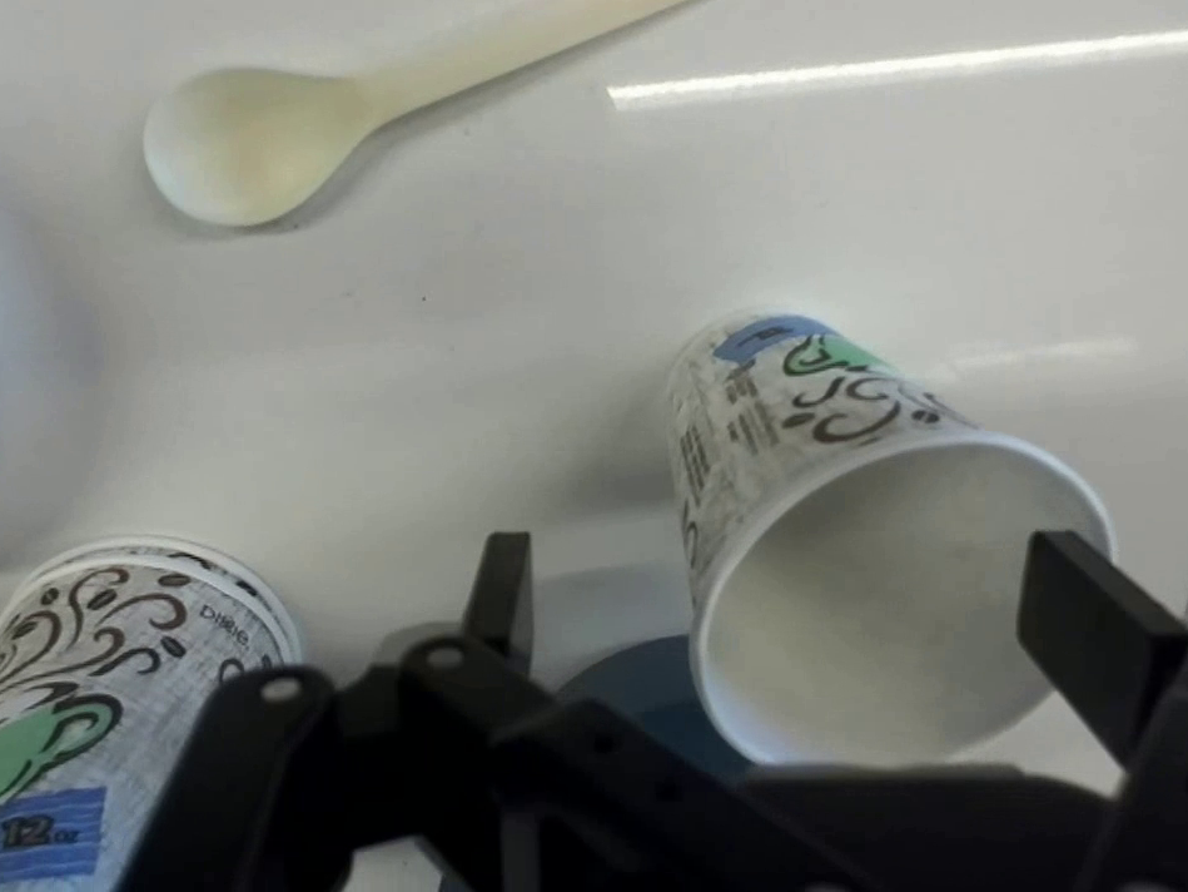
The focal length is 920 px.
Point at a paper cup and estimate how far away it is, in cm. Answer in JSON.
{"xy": [863, 505], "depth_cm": 23.5}
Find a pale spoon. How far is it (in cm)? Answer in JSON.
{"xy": [257, 129], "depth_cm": 22.9}
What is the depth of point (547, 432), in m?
0.284
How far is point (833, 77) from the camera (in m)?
0.245
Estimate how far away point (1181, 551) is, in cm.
34.1
